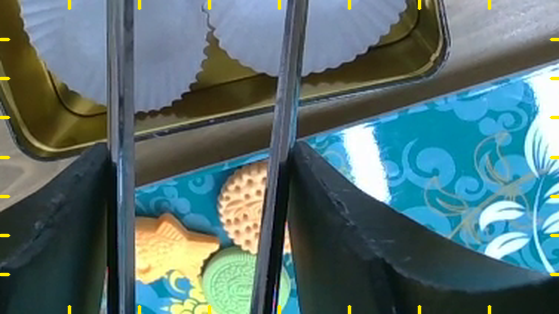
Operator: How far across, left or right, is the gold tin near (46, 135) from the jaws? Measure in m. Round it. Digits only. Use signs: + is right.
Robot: -0.06
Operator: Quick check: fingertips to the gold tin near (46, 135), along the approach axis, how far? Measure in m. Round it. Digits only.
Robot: 0.05
